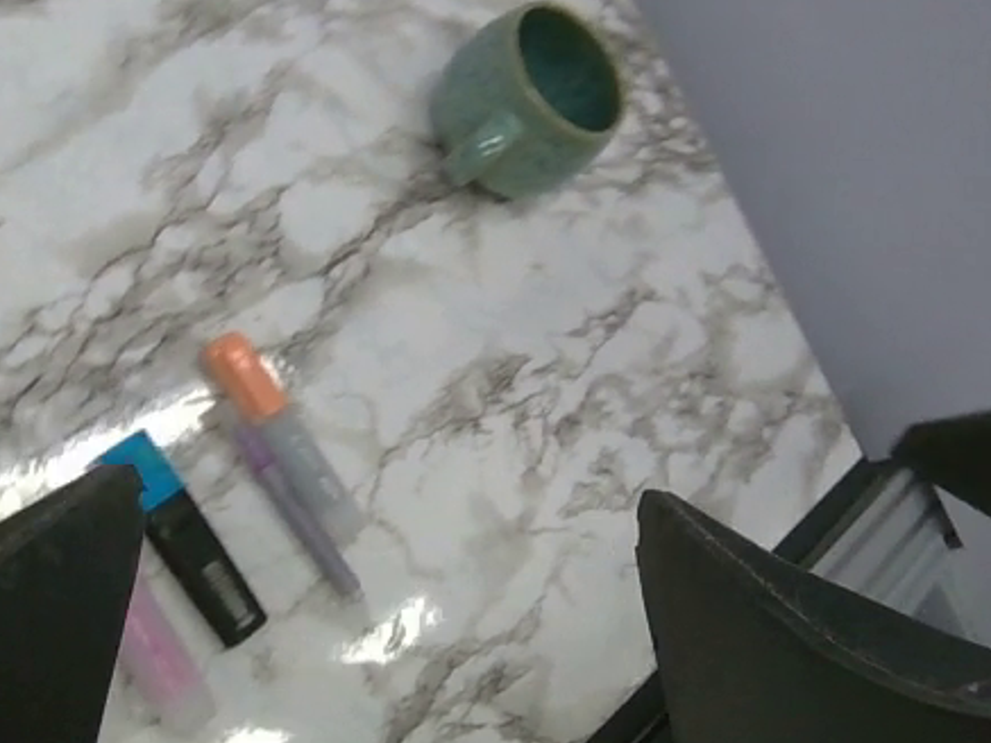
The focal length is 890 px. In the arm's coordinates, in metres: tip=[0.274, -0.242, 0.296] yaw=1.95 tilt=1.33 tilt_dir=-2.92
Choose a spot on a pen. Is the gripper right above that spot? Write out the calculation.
Pen: at (250, 442)
Where the gripper would land: (48, 674)
Gap right in the image ≈ 0.073 m
Gap up in the image ≈ 0.111 m
Image right, in the arm's axes = (cos(yaw), sin(yaw)) = (cos(1.95), sin(1.95)) = (-0.370, 0.929)
Image up, in the arm's axes = (-sin(yaw), cos(yaw)) = (-0.929, -0.370)
Move = gap right * image right + gap up * image up = 0.073 * (-0.370, 0.929) + 0.111 * (-0.929, -0.370) = (-0.130, 0.027) m
New position = tip + move = (0.274, -0.242) + (-0.130, 0.027) = (0.144, -0.215) m
Length of the move = sqrt((-0.130)^2 + 0.027^2) = 0.133 m
Lined up (within 0.02 m)? 0.133 >= 0.02, so no
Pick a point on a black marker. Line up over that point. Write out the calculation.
Black marker: at (180, 533)
Where the gripper would land: (48, 674)
Gap right in the image ≈ 0.042 m
Gap up in the image ≈ 0.061 m
Image right, in the arm's axes = (cos(yaw), sin(yaw)) = (cos(1.95), sin(1.95)) = (-0.370, 0.929)
Image up, in the arm's axes = (-sin(yaw), cos(yaw)) = (-0.929, -0.370)
Move = gap right * image right + gap up * image up = 0.042 * (-0.370, 0.929) + 0.061 * (-0.929, -0.370) = (-0.072, 0.016) m
New position = tip + move = (0.274, -0.242) + (-0.072, 0.016) = (0.202, -0.226) m
Length of the move = sqrt((-0.072)^2 + 0.016^2) = 0.074 m
Already lined up (within 0.02 m)? 0.074 >= 0.02, so no
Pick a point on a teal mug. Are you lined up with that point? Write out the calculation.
Teal mug: at (529, 96)
Where the gripper would land: (48, 674)
Gap right in the image ≈ 0.186 m
Gap up in the image ≈ 0.310 m
Image right, in the arm's axes = (cos(yaw), sin(yaw)) = (cos(1.95), sin(1.95)) = (-0.370, 0.929)
Image up, in the arm's axes = (-sin(yaw), cos(yaw)) = (-0.929, -0.370)
Move = gap right * image right + gap up * image up = 0.186 * (-0.370, 0.929) + 0.310 * (-0.929, -0.370) = (-0.357, 0.058) m
New position = tip + move = (0.274, -0.242) + (-0.357, 0.058) = (-0.083, -0.184) m
Length of the move = sqrt((-0.357)^2 + 0.058^2) = 0.362 m
Lined up (within 0.02 m)? 0.362 >= 0.02, so no
